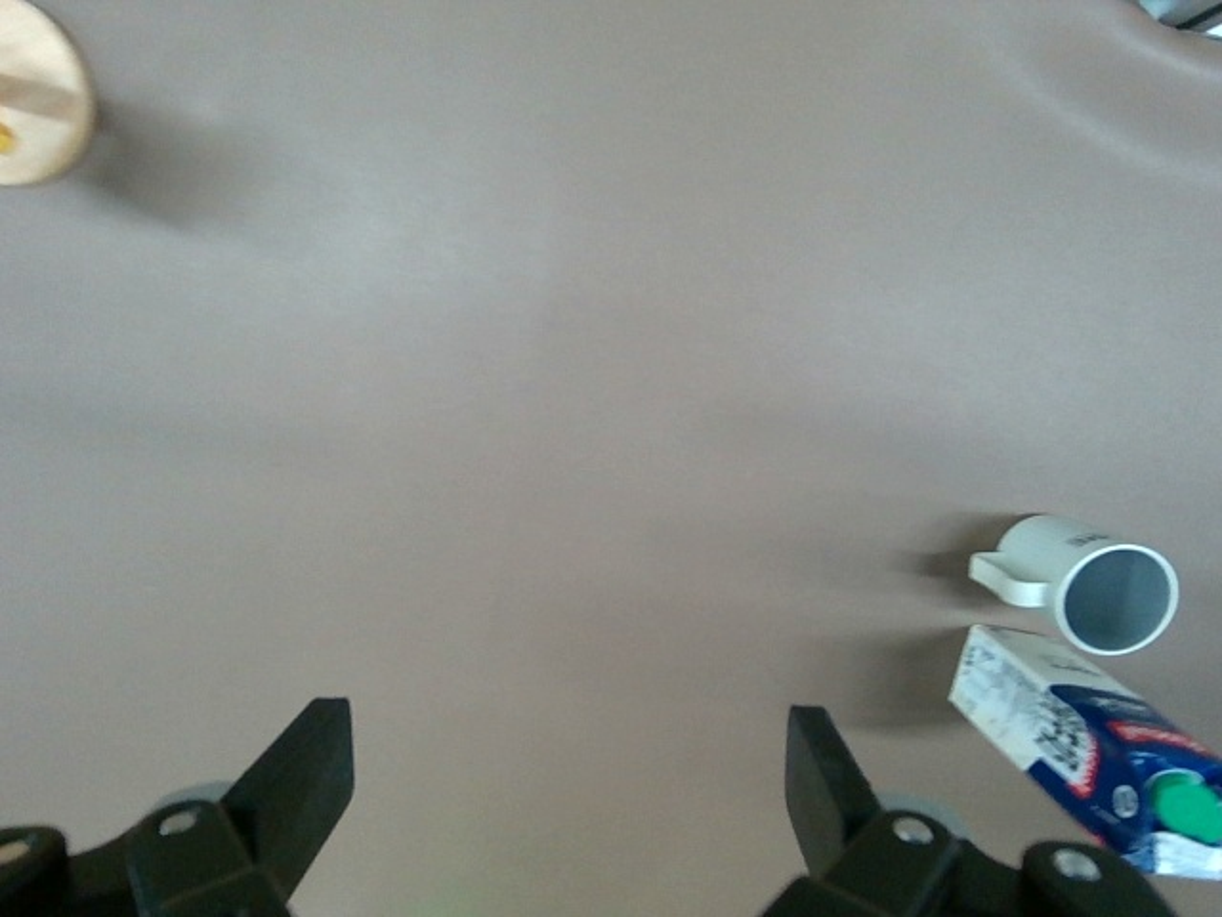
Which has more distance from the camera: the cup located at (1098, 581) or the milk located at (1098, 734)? cup
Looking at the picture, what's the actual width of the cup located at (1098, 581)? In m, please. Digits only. 0.072
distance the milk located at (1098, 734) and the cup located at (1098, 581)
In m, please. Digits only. 0.155
